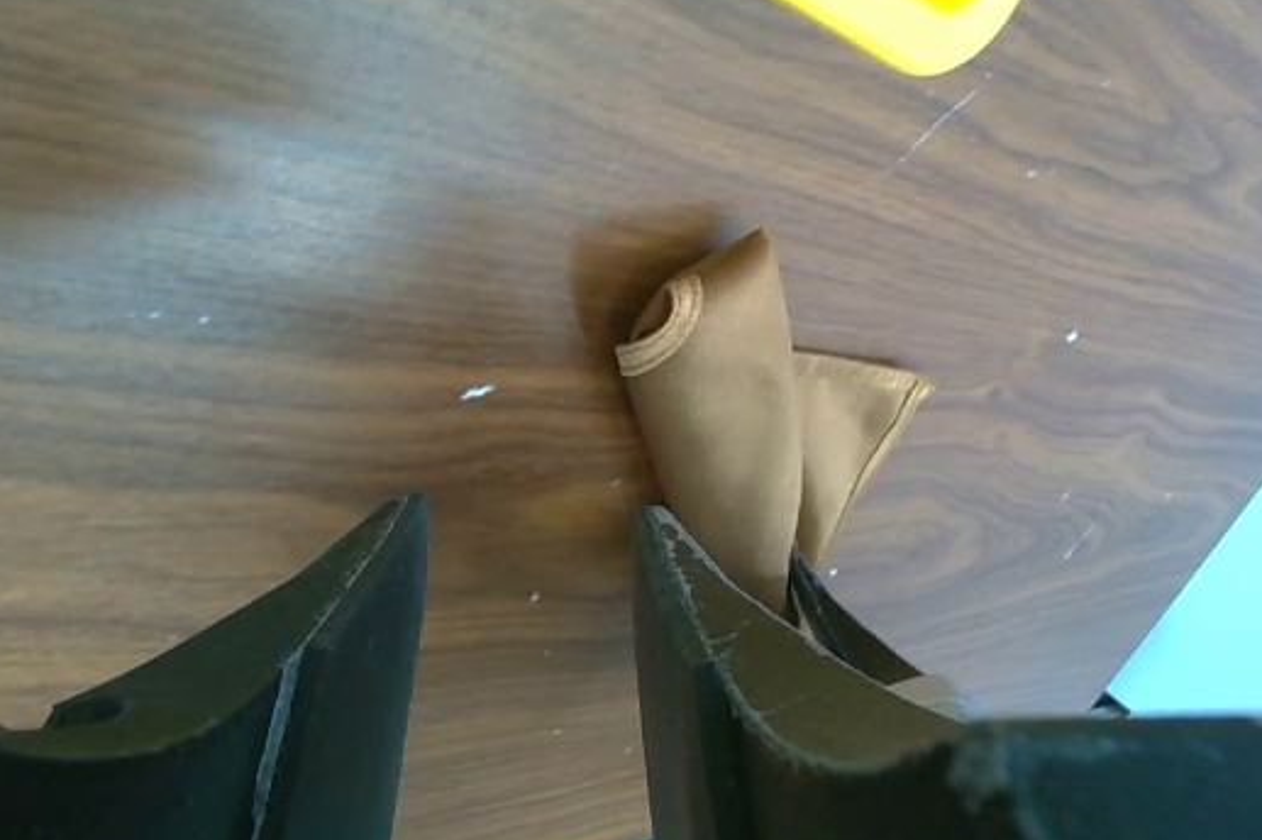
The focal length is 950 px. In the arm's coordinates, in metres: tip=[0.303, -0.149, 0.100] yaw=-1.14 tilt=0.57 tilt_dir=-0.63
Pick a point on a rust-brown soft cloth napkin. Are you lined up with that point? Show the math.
Rust-brown soft cloth napkin: pixel (767, 435)
Going straight down, the gripper lands at: (344, 283)
Gap right in the image ≈ 0.114 m
Gap up in the image ≈ -0.070 m
Image right, in the arm's axes = (cos(yaw), sin(yaw)) = (cos(-1.14), sin(-1.14)) = (0.418, -0.909)
Image up, in the arm's axes = (-sin(yaw), cos(yaw)) = (0.909, 0.418)
Move = gap right · image right + gap up · image up = 0.114 · (0.418, -0.909) + (-0.070) · (0.909, 0.418) = (-0.016, -0.133) m
Goal = tip + move = (0.303, -0.149) + (-0.016, -0.133) = (0.287, -0.282) m
Distance to move = √((-0.016)² + (-0.133)²) = 0.134 m
Lined up (within 0.02 m)? 0.134 ≥ 0.02, so no
